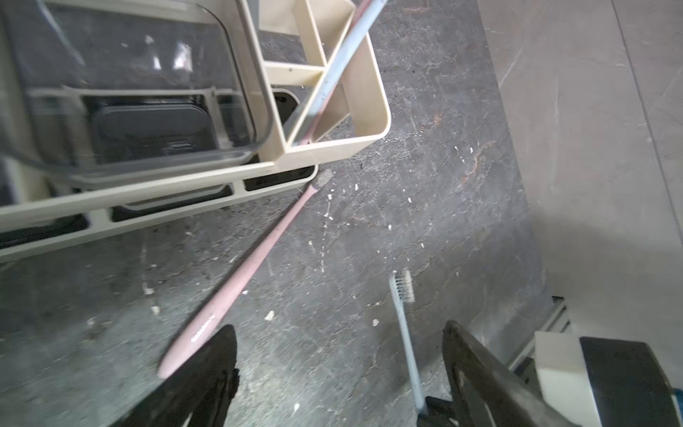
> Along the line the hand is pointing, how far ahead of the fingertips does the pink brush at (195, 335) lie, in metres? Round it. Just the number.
0.05
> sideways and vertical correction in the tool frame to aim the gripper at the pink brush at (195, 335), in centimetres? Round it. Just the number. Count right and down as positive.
(-10, 6)
